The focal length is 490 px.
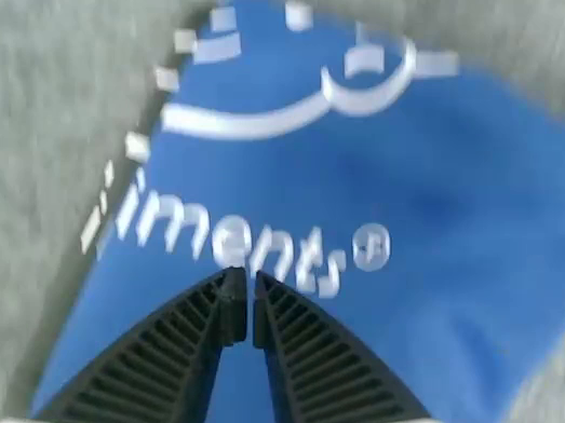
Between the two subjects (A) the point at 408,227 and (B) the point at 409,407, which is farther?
(A) the point at 408,227

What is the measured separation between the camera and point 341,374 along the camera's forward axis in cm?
9.3

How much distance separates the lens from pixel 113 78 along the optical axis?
17.2 cm

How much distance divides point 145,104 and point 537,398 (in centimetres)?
21.8

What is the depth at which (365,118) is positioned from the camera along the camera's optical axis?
170 millimetres

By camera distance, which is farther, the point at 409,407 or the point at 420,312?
the point at 420,312

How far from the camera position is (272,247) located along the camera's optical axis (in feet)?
0.552

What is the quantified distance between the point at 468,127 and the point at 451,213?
0.100 feet

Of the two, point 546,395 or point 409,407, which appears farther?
point 546,395

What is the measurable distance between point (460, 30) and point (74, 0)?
0.476 ft

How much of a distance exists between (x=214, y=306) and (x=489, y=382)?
0.339 feet

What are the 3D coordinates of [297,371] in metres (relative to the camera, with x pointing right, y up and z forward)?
(0.003, -0.031, 0.095)

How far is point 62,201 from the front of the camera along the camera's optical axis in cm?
17.6

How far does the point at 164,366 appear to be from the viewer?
9.4 cm

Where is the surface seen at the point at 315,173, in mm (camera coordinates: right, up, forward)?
(12, 13, 169)

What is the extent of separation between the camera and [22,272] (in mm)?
178

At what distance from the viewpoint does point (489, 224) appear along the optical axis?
0.547 ft

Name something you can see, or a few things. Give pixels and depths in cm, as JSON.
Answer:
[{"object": "blue shirt", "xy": [408, 192], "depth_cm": 16.9}]
